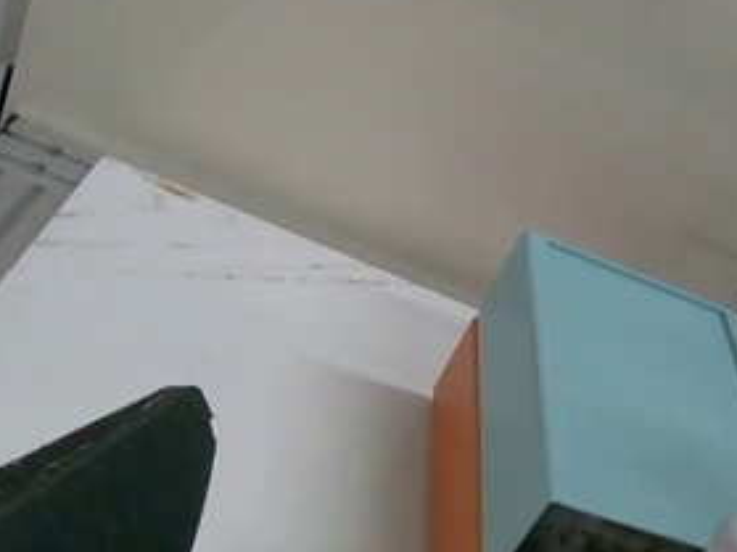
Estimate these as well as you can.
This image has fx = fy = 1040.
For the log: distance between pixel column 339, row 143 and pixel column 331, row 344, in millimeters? The actual distance between pixel column 339, row 143 and pixel column 331, row 344 is close to 162 millimeters.
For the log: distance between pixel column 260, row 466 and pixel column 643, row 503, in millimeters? The actual distance between pixel column 260, row 466 and pixel column 643, row 503 is close to 234 millimeters.
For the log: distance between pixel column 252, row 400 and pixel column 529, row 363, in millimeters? The actual distance between pixel column 252, row 400 and pixel column 529, row 363 is close to 191 millimeters.
